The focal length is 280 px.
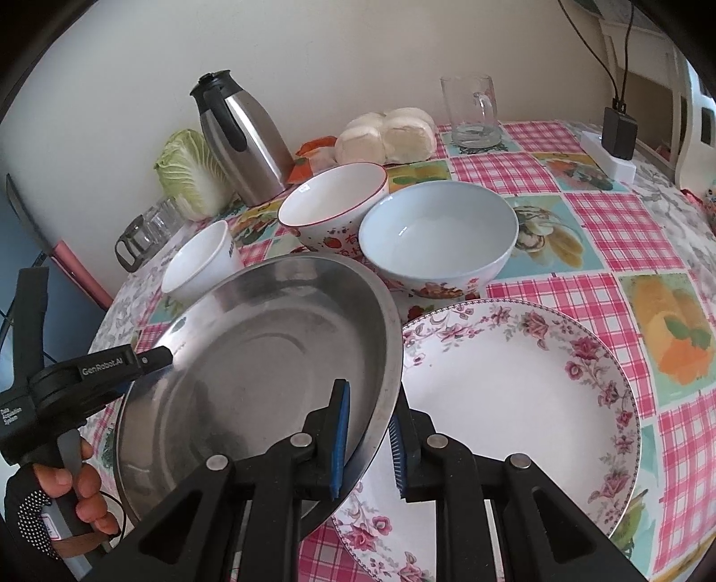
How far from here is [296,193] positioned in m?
0.273

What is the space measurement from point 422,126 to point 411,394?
1.114 feet

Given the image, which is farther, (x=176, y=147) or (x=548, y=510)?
(x=176, y=147)

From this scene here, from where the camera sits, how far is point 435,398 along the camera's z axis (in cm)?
16.0

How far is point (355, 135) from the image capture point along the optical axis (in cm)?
32.6

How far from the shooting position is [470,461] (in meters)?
0.065

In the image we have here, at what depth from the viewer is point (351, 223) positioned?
218 mm

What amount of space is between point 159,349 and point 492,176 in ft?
1.304

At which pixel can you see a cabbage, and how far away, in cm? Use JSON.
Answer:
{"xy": [190, 173], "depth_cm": 41.1}

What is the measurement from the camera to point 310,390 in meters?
0.155

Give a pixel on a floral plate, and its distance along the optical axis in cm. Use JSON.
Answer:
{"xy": [515, 394], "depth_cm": 14.4}

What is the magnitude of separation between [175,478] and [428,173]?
415 millimetres

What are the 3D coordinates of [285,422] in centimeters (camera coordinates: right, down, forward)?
(-4.5, 6.2, 14.7)

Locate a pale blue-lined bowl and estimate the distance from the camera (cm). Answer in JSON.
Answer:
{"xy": [436, 237], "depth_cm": 20.9}

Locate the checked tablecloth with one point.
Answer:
[595,215]

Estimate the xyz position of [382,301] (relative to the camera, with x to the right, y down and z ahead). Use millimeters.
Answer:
(10, -7, 136)

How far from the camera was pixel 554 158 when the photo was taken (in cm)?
27.1

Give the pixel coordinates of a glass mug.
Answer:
(472, 112)

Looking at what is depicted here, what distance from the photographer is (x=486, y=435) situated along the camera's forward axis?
137 mm

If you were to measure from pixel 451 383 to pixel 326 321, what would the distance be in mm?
90

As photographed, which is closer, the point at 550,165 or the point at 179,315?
the point at 179,315

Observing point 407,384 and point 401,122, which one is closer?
point 407,384

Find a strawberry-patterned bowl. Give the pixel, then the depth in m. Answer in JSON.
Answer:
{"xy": [334, 206], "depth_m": 0.286}
